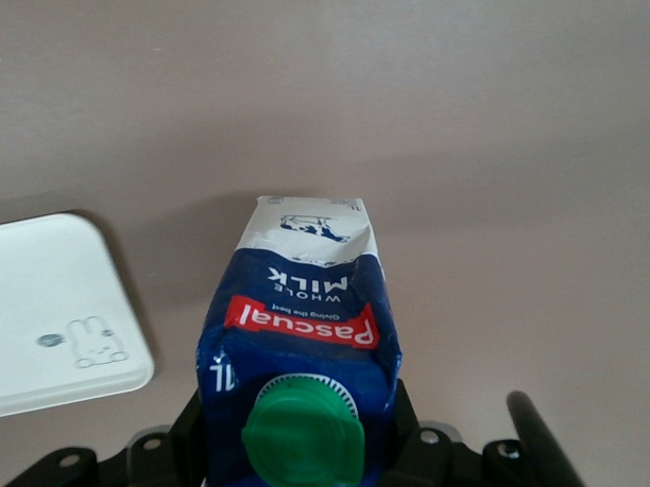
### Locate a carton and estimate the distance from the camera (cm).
(300, 320), 14.5 cm

